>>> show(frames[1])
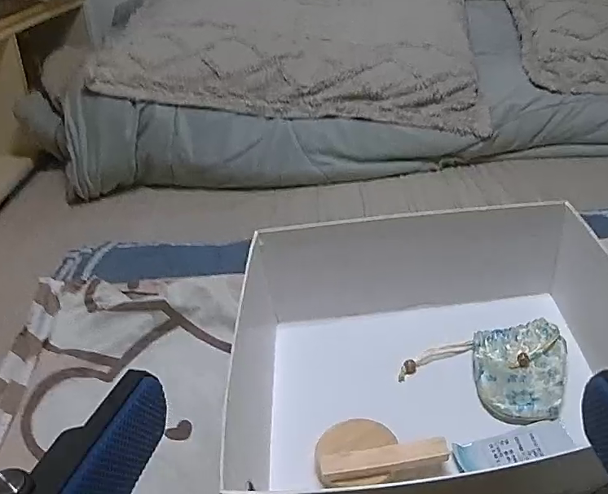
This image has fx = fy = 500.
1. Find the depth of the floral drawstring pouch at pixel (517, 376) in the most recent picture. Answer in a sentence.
Relative to the camera, the floral drawstring pouch at pixel (517, 376) in the most recent picture sits at a depth of 40.7 centimetres.
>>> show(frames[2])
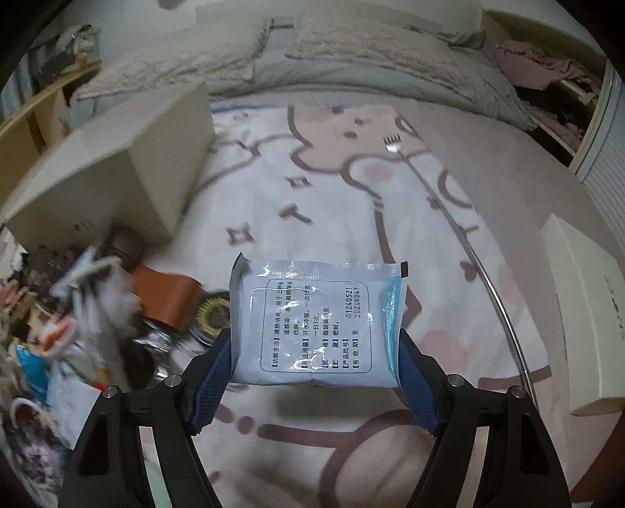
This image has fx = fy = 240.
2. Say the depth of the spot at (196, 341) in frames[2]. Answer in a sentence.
In camera coordinates, the spot at (196, 341) in frames[2] has a depth of 15.9 centimetres.
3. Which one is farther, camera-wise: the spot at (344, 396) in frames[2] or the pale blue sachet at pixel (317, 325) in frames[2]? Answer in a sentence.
Of the spot at (344, 396) in frames[2] and the pale blue sachet at pixel (317, 325) in frames[2], the one sitting further away is the spot at (344, 396) in frames[2].
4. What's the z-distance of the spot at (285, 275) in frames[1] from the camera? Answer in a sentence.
The spot at (285, 275) in frames[1] appears at a camera distance of 48.4 centimetres.
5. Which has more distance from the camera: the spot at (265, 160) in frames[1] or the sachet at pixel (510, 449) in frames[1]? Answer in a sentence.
Looking at the sachet at pixel (510, 449) in frames[1] and the spot at (265, 160) in frames[1], the one further back is the spot at (265, 160) in frames[1].
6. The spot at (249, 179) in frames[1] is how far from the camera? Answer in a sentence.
The distance from the camera to the spot at (249, 179) in frames[1] is 78.8 centimetres.
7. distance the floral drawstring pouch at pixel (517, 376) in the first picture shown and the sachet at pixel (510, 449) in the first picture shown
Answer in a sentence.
The floral drawstring pouch at pixel (517, 376) in the first picture shown and the sachet at pixel (510, 449) in the first picture shown sit about 8.0 centimetres from each other.
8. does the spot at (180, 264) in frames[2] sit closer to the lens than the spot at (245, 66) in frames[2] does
Yes.
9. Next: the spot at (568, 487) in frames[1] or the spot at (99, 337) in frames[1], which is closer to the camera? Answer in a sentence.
Between the spot at (99, 337) in frames[1] and the spot at (568, 487) in frames[1], the nearer to the camera turns out to be the spot at (568, 487) in frames[1].
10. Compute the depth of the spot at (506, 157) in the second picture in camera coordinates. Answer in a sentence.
Measured from the camera, the spot at (506, 157) in the second picture is 41.3 centimetres away.
